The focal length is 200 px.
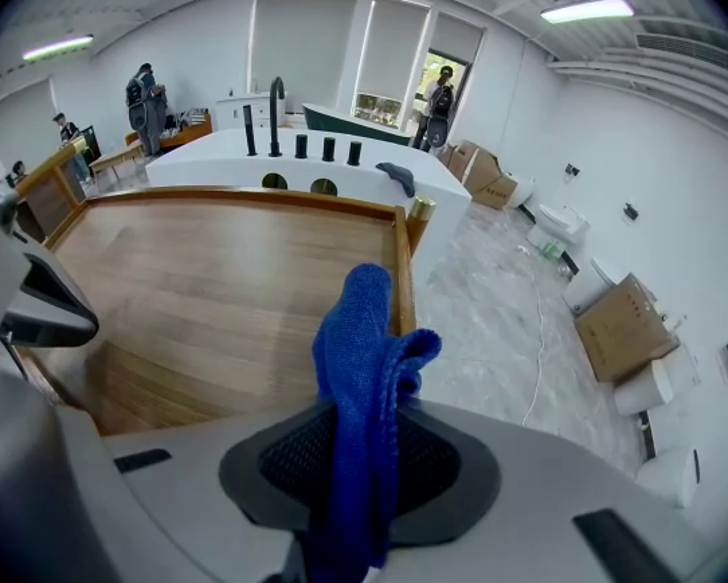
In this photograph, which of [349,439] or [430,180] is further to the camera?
[430,180]

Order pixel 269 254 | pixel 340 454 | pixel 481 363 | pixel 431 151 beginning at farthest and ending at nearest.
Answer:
pixel 431 151 > pixel 481 363 > pixel 269 254 > pixel 340 454

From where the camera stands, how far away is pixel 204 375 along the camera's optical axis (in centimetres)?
10.9

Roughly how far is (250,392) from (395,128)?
4.064 meters

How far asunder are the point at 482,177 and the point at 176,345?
9.913 feet

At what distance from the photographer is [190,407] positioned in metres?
0.095

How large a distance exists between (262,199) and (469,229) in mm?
2027

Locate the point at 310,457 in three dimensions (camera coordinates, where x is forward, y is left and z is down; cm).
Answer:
(7.1, 2.3, 7.1)

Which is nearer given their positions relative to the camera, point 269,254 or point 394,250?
point 269,254

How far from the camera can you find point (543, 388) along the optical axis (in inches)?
32.49

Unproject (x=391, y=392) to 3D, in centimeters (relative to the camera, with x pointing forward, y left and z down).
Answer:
(9.0, -1.3, 4.8)

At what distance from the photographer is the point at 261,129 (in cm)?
98.5

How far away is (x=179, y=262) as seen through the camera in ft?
0.521

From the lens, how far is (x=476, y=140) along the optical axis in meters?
2.648

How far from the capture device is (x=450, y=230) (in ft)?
2.794

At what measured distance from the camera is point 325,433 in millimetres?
83

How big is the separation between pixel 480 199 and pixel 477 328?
7.204 ft

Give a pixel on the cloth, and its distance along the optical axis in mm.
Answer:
(366, 387), 93 mm
